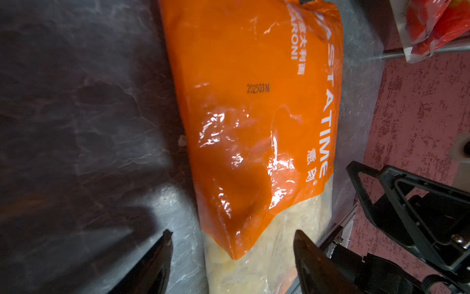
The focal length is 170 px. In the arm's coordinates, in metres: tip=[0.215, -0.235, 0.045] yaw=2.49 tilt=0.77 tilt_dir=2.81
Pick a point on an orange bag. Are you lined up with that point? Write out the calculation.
Orange bag: pixel (255, 55)
Going straight down, the gripper lands at: (231, 241)
Error right in the picture ≈ 0.017 m
Error up in the picture ≈ 0.093 m
Picture right, in the arm's axes = (cos(yaw), sin(yaw)) = (cos(2.49), sin(2.49)) = (-0.795, 0.606)
Picture up, in the arm's axes = (-sin(yaw), cos(yaw)) = (-0.606, -0.795)
Move = error right * picture right + error up * picture up = 0.017 * (-0.795, 0.606) + 0.093 * (-0.606, -0.795) = (-0.070, -0.064) m
Target = tip + move = (0.215, -0.235) + (-0.070, -0.064) = (0.145, -0.299) m
Distance to move = sqrt((-0.070)^2 + (-0.064)^2) = 0.095 m
Lined up (within 0.02 m)? 0.095 >= 0.02, so no
